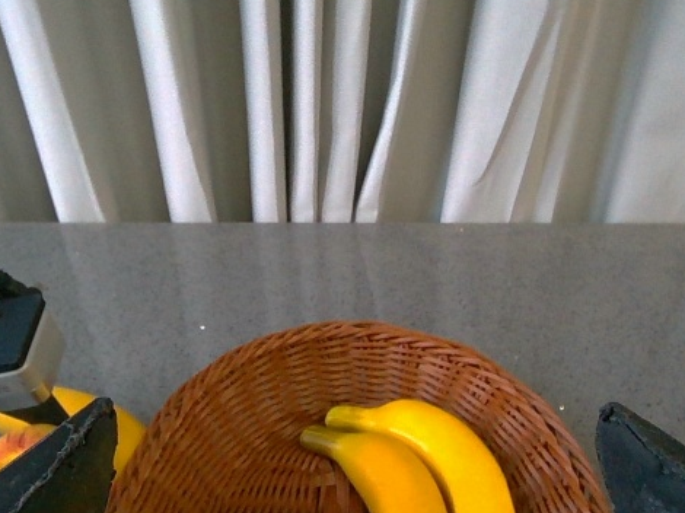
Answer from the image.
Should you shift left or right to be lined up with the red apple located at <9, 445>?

left

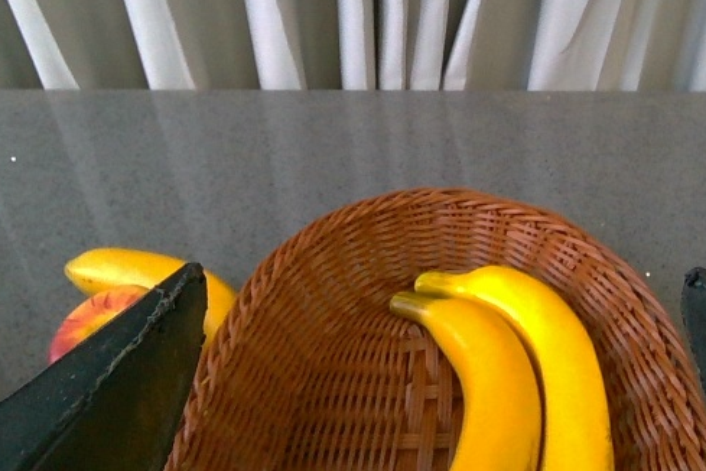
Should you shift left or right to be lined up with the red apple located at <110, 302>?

left

